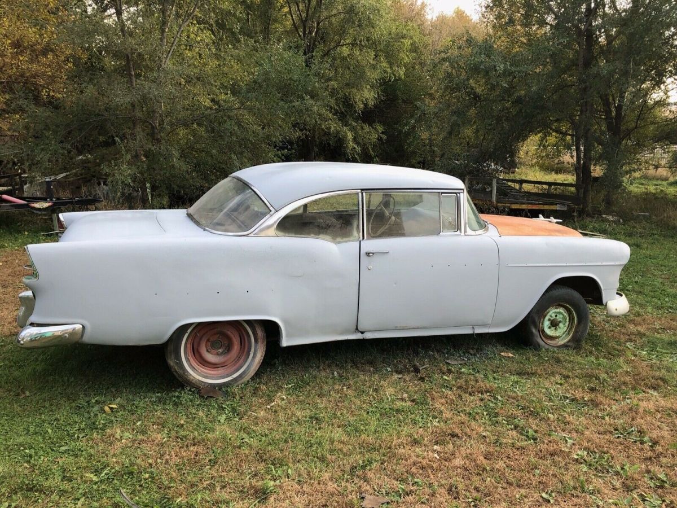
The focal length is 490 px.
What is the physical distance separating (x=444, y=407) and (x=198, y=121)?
9.12 meters

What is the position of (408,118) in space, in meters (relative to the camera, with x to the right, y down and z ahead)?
(2.89, -5.58, 19.95)

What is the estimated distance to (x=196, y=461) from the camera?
284cm

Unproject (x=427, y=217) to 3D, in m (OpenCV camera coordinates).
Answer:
(0.76, -0.31, 4.10)

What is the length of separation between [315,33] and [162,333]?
18434 millimetres

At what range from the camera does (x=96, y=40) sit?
32.0 ft

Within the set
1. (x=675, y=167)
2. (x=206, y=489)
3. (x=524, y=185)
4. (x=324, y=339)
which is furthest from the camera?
(x=524, y=185)

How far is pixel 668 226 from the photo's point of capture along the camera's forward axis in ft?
38.4

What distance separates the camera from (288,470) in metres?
2.78

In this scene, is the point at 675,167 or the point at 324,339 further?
the point at 675,167

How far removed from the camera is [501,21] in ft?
42.0

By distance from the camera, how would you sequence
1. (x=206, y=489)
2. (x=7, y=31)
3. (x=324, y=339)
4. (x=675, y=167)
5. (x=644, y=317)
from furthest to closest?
(x=675, y=167) → (x=7, y=31) → (x=644, y=317) → (x=324, y=339) → (x=206, y=489)

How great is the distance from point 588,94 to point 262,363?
10969mm

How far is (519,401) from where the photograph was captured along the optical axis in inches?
144

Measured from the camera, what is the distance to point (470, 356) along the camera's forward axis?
4.43 metres

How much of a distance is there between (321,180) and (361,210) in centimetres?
40

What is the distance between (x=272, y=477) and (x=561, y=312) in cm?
321

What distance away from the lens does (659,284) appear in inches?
273

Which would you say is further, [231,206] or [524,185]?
[524,185]

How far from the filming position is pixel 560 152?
13797mm

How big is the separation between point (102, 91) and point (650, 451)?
1062 cm

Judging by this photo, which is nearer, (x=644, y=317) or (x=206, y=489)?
(x=206, y=489)

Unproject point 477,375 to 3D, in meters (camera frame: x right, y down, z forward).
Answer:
(1.16, 1.01, 4.06)
